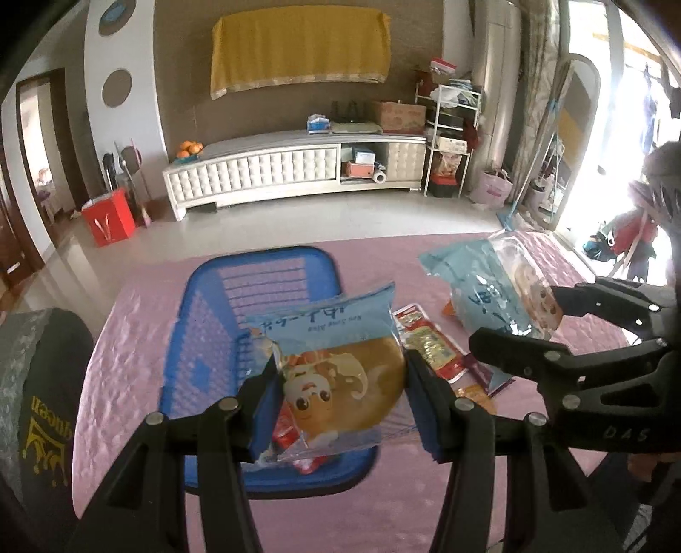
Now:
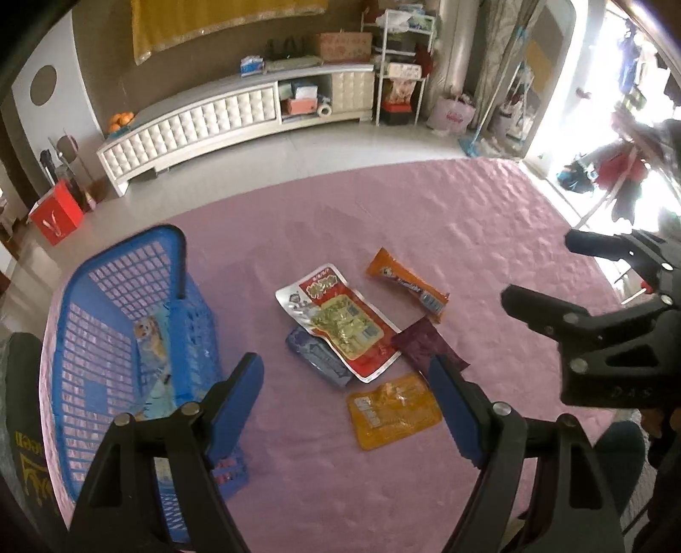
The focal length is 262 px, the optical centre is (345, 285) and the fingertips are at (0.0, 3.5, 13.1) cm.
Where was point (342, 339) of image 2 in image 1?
[428, 355]
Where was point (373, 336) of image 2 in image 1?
[449, 356]
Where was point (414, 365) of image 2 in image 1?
[477, 378]
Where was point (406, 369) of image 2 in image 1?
[472, 381]
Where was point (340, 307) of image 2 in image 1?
[425, 334]
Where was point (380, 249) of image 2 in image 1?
[451, 297]
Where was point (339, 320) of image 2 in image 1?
[425, 342]
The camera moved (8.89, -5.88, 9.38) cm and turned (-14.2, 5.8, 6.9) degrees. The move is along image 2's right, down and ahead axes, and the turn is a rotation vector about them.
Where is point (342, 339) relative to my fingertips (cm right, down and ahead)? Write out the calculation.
Same point in image 1: (428, 355)
Lens distortion: too large to triangulate
Depth by eye: about 26.9 cm
Right of the camera = (x - centre x) * depth / focal length = (342 - 345) * 26.9 / 262 = -0.3 cm
Down from the camera = (y - centre y) * depth / focal length = (339 - 285) * 26.9 / 262 = 5.5 cm
From the fingertips = (right, down, depth) - fingertips = (-0.3, 5.5, 26.9) - (0.0, 3.5, 13.1) = (-0.3, 2.0, 13.8) cm
Between the fingers? no
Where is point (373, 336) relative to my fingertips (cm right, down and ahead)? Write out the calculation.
Same point in image 1: (449, 356)
Lens distortion: too large to triangulate
Depth by eye: about 27.8 cm
Right of the camera: about 3.1 cm
Down from the camera: about 5.5 cm
From the fingertips = (right, down, depth) - fingertips = (3.1, 5.5, 27.8) - (0.0, 3.5, 13.1) = (3.1, 2.0, 14.7) cm
Between the fingers? no
